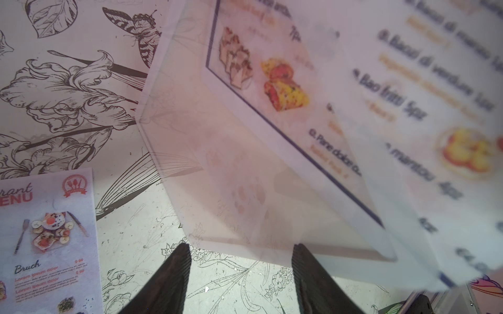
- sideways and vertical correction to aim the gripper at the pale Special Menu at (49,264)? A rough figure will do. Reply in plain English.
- It needs 19 cm left and 8 cm down.
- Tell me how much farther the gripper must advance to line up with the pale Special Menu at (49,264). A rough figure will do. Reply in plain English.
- The pale Special Menu at (49,264): 4 cm.
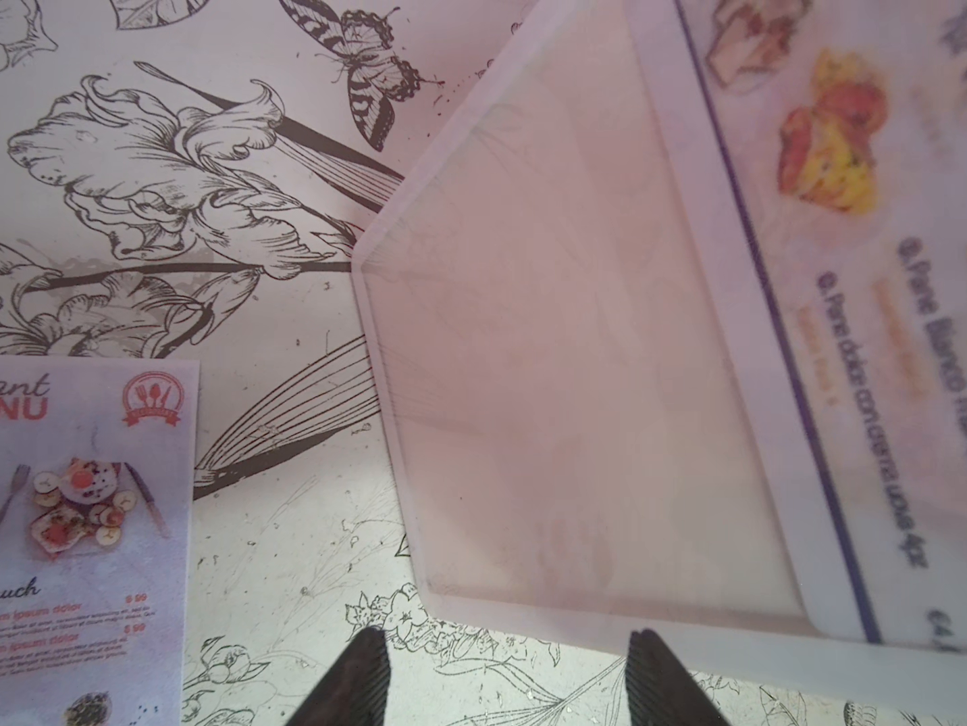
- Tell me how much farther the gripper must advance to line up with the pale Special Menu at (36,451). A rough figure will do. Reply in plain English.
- The pale Special Menu at (36,451): 8 cm.
